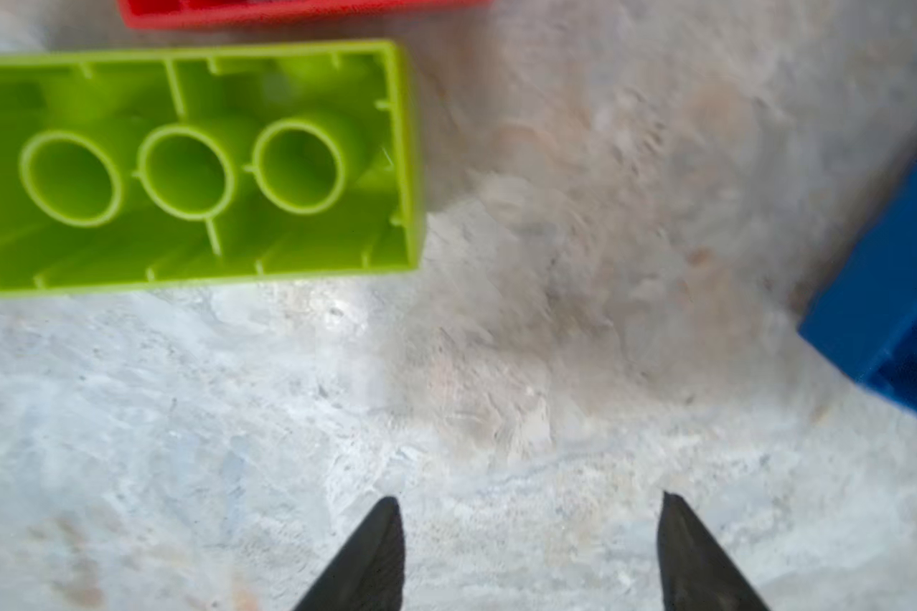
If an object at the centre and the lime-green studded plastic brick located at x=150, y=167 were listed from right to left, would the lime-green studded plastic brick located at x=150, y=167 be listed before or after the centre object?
after
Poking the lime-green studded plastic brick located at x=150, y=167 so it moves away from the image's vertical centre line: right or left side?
right
